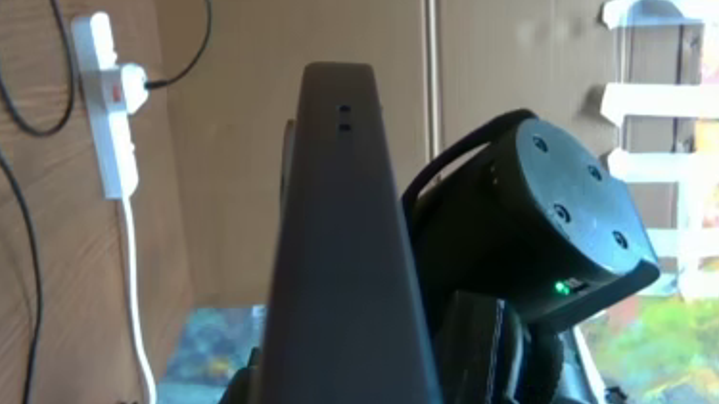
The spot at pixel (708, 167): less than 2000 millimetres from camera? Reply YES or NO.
YES
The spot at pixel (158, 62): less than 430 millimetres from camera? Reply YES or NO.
NO
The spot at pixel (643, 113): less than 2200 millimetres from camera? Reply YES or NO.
YES
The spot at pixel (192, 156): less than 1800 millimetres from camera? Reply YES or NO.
YES
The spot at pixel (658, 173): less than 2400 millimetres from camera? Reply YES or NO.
YES
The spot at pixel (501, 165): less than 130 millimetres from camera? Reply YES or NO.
NO
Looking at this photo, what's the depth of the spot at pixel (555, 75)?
~1036 millimetres
